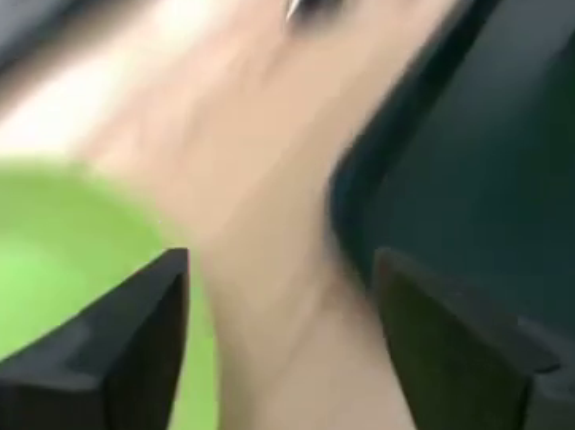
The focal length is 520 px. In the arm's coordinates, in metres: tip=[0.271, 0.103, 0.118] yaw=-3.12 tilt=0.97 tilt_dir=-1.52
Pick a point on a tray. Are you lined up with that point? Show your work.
Tray: at (524, 211)
Spot straight below the gripper: (282, 408)
Offset right in the image ≈ 0.126 m
Offset up in the image ≈ 0.089 m
Image right, in the arm's axes = (cos(yaw), sin(yaw)) = (cos(-3.12), sin(-3.12)) = (-1.000, -0.022)
Image up, in the arm's axes = (-sin(yaw), cos(yaw)) = (0.022, -1.000)
Move = offset right × image right + offset up × image up = 0.126 × (-1.000, -0.022) + 0.089 × (0.022, -1.000) = (-0.124, -0.092) m
New position = tip + move = (0.271, 0.103) + (-0.124, -0.092) = (0.147, 0.011) m
Length of the move = √((-0.124)² + (-0.092)²) = 0.154 m
Lined up (within 0.02 m)? 0.154 ≥ 0.02, so no
